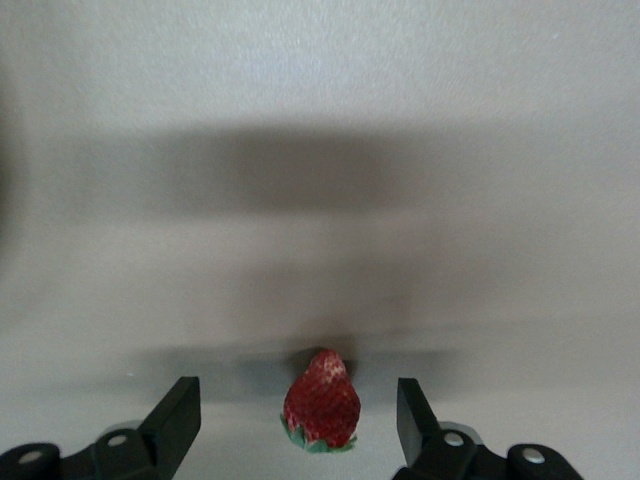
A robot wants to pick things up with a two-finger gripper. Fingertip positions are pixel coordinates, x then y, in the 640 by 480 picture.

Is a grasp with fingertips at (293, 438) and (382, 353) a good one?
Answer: Yes

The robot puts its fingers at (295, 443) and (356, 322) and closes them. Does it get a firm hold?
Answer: Yes

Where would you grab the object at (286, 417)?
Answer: [[253, 386], [384, 381]]

